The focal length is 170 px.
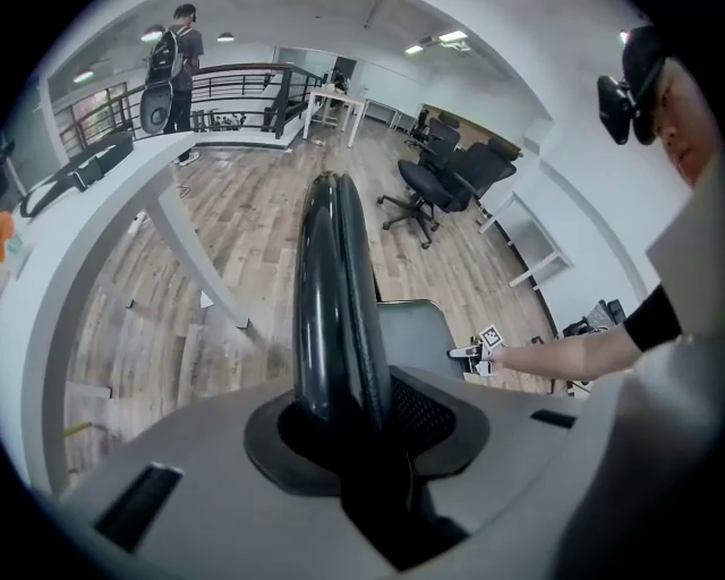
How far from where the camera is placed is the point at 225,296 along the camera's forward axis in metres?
0.468

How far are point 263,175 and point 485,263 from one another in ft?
8.208

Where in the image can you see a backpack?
(170,68)

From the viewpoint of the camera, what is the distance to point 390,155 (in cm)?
264.0

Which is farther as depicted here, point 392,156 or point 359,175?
point 392,156

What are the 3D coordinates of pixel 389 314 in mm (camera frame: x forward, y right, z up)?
(514, 80, -90)

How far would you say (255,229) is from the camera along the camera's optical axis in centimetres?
97.2

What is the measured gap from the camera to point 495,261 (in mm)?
1883

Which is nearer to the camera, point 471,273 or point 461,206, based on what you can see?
point 461,206

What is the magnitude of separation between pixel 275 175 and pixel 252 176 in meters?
0.220

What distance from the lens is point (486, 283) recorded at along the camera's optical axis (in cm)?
153.1

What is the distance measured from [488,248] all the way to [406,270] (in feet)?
5.361

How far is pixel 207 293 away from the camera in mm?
401

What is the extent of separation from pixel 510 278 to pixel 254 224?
2789 mm

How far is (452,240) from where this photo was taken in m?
1.713

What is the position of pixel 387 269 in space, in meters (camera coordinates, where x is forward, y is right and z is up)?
(1.176, 0.175, 0.110)

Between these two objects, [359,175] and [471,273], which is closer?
[471,273]

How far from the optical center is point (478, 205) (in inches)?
113.32
